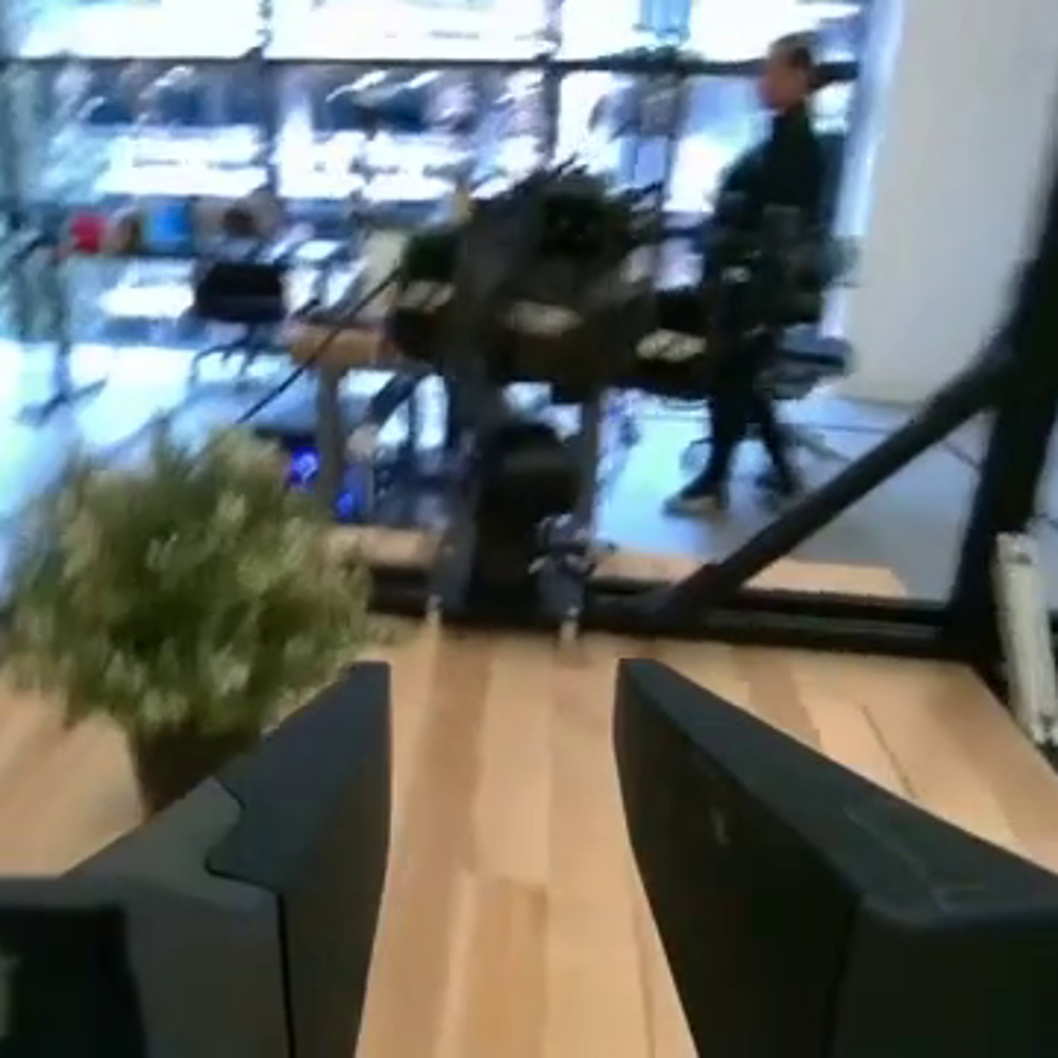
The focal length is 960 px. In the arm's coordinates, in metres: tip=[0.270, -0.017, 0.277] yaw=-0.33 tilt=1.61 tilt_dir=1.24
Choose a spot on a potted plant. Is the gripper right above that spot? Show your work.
Potted plant: pixel (180, 621)
Spot straight below the gripper: below the image
Error right in the image ≈ -0.116 m
Error up in the image ≈ 0.309 m
Image right, in the arm's axes = (cos(yaw), sin(yaw)) = (cos(-0.33), sin(-0.33)) = (0.946, -0.324)
Image up, in the arm's axes = (-sin(yaw), cos(yaw)) = (0.324, 0.946)
Move = error right · image right + error up · image up = -0.116 · (0.946, -0.324) + 0.309 · (0.324, 0.946) = (-0.010, 0.330) m
New position = tip + move = (0.270, -0.017) + (-0.010, 0.330) = (0.260, 0.313) m
Distance to move = √((-0.010)² + 0.330²) = 0.330 m
Lined up (within 0.02 m)? 0.330 ≥ 0.02, so no
